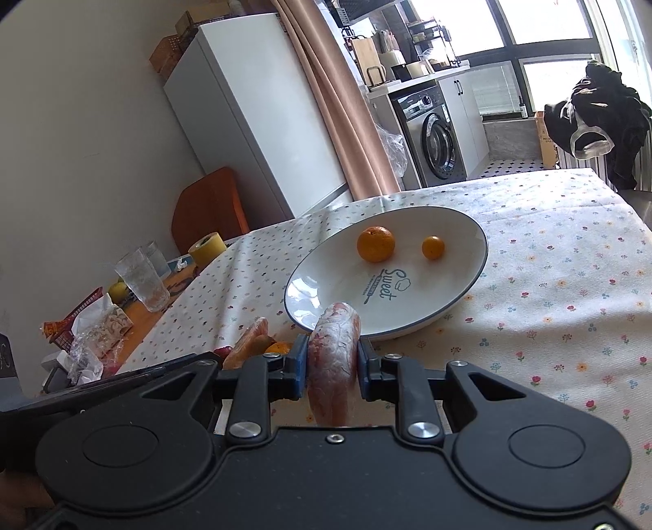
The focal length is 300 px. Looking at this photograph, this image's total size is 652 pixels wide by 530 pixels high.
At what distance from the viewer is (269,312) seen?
1.181ft

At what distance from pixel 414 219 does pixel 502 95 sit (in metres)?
2.593

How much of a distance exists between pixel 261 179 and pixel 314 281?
2.790 feet

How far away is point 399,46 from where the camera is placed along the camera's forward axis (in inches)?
84.16

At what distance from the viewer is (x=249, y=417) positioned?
6.1 cm

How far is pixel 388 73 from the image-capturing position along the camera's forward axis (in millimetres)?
1706

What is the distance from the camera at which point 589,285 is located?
0.188m

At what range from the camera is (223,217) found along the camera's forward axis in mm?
1140

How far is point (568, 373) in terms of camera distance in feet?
0.483

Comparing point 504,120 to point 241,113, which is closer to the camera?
point 241,113

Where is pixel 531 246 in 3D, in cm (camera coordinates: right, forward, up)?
(20.0, 26.1, 2.4)

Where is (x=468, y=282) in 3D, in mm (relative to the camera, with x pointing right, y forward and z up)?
(104, 220, -10)

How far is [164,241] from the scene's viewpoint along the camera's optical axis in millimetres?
1256

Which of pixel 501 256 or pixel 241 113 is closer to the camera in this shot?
pixel 501 256

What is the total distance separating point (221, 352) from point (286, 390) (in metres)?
0.228

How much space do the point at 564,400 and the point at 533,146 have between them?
262.6cm

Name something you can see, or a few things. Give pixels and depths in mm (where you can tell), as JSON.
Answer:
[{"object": "drinking glass", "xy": [142, 281]}, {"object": "peeled pink pomelo segment", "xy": [334, 350], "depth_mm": 117}, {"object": "white plate", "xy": [481, 261], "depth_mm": 224}, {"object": "small kumquat", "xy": [432, 248], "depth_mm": 296}, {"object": "yellow tape roll", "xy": [208, 248], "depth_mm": 595}]

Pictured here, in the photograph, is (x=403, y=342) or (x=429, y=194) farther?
(x=429, y=194)
